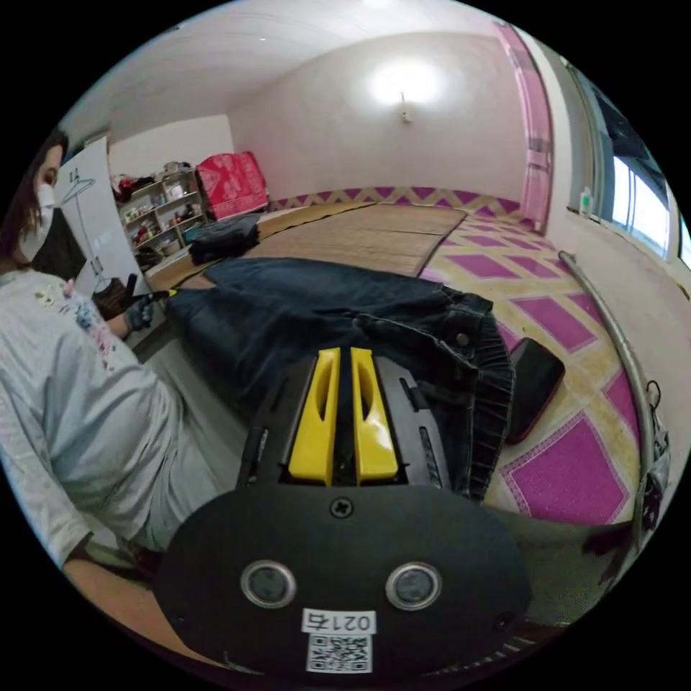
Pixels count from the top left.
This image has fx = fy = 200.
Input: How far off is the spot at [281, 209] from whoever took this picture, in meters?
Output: Approx. 2.916 meters
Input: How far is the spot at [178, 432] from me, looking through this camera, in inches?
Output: Approx. 15.0 inches
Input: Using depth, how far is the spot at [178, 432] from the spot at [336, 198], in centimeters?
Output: Approx. 303.3 centimeters
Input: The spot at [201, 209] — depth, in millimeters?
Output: Approx. 2333 millimeters
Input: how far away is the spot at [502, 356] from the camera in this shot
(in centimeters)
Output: Approx. 26.3 centimeters
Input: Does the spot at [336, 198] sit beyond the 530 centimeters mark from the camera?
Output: No
